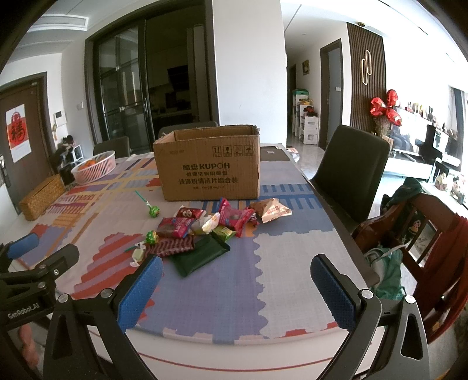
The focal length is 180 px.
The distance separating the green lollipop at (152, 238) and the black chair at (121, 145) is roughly 91.3 centimeters.
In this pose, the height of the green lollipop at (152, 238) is 2.2 centimeters.
